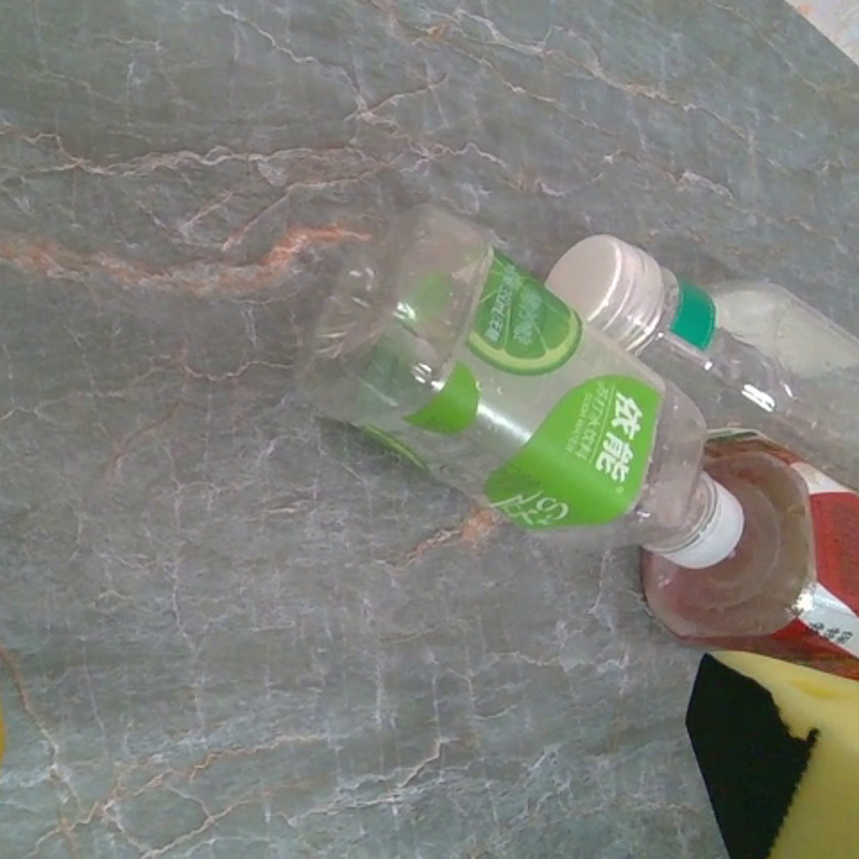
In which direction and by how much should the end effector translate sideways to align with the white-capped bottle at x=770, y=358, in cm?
15.1 cm to the right
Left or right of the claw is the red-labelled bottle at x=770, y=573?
right
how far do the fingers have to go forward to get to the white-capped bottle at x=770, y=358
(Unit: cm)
16.6 cm
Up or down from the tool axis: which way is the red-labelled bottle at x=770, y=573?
down
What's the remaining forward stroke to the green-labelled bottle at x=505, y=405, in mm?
103 mm
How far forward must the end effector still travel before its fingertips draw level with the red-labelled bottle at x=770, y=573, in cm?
12.0 cm
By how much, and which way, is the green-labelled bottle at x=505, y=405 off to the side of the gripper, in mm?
43 mm to the right
